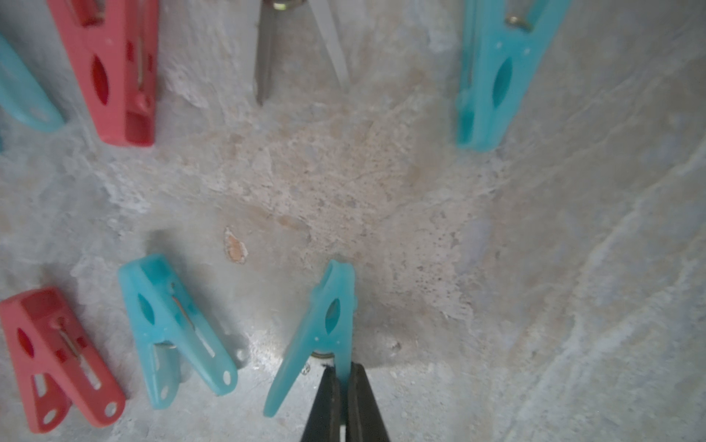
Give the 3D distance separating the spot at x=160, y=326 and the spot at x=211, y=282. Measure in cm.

Close to 2.0 cm.

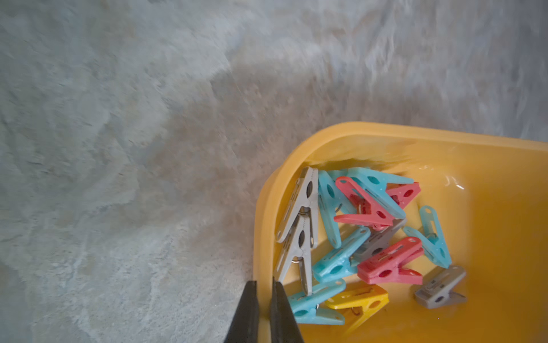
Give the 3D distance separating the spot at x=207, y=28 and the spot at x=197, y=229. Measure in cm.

Close to 13.2 cm.

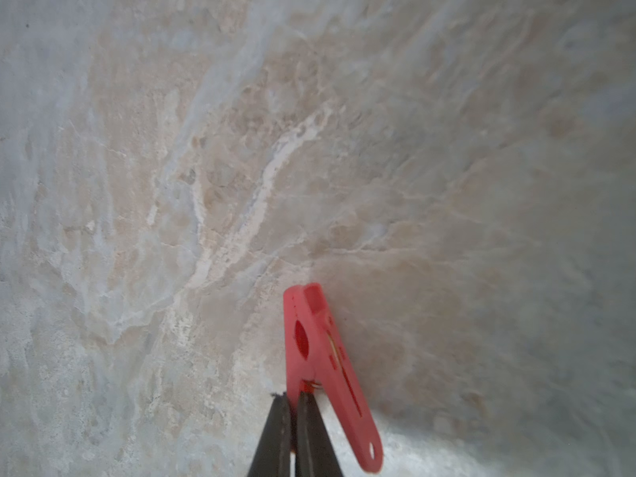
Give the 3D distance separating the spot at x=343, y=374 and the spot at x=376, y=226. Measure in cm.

Close to 4.7 cm.

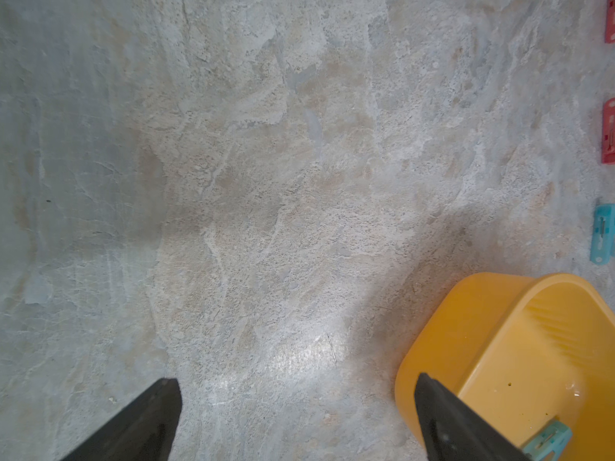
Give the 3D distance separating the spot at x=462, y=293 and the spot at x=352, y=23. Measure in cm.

Close to 20.4 cm.

